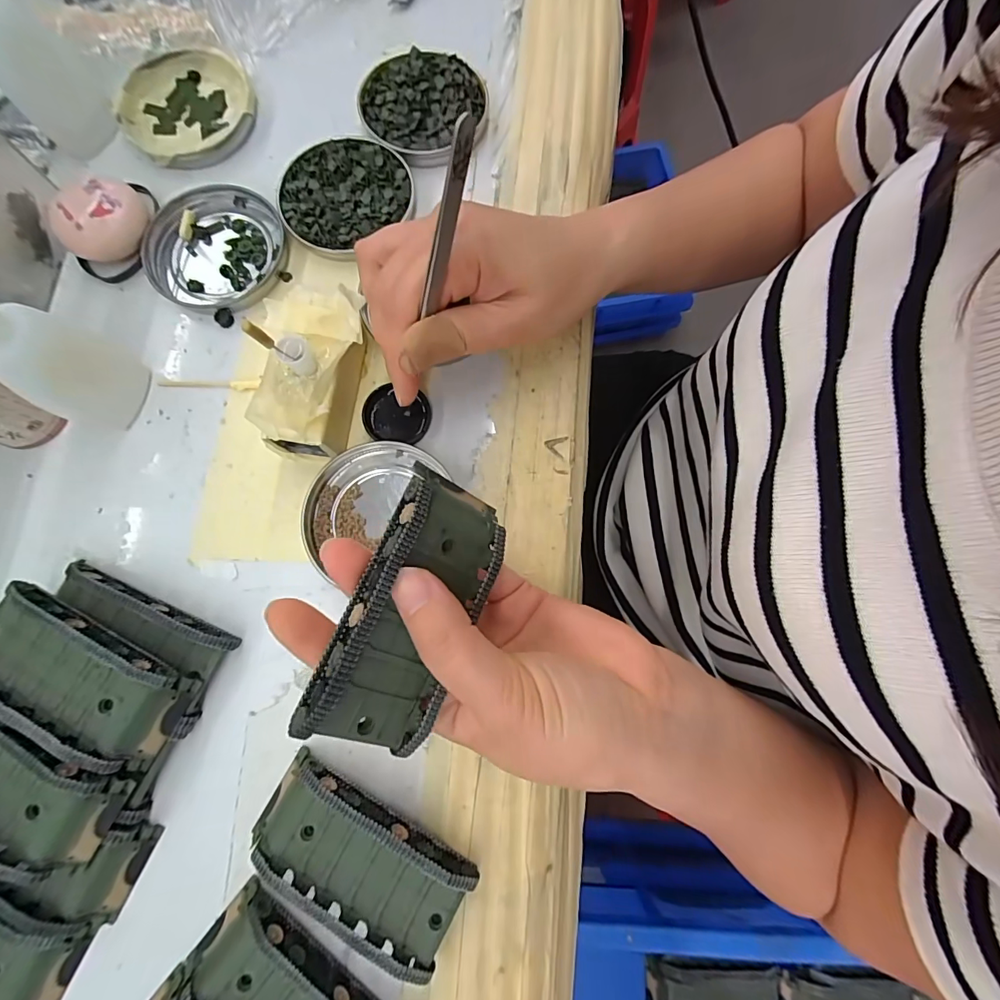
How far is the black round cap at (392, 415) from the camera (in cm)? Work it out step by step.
Endpoints: (361, 414), (432, 414)
Physical size ≈ 3.9 cm
Apparent size = 432 - 361 = 71 px
Focal length ≈ 450 px
Depth = focal length × physical size / apparent size = 450 × 3.9 / 71 = 24.7 cm
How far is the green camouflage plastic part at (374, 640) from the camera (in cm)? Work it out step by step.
Endpoints: (434, 471), (303, 740)
Physical size ≈ 10.8 cm
Apparent size = √((434 - 303)² + (740 - 471)²) = 299 px
Depth = focal length × physical size / apparent size = 450 × 10.8 / 299 = 16.3 cm
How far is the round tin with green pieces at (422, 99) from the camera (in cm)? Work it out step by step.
Endpoints: (357, 106), (487, 106)
Physical size ≈ 8.2 cm
Apparent size = 487 - 357 = 130 px
Depth = focal length × physical size / apparent size = 450 × 8.2 / 130 = 28.4 cm
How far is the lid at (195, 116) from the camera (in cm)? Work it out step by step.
Endpoints: (115, 109), (256, 109)
Physical size ≈ 8.8 cm
Apparent size = 256 - 115 = 141 px
Depth = focal length × physical size / apparent size = 450 × 8.8 / 141 = 28.1 cm
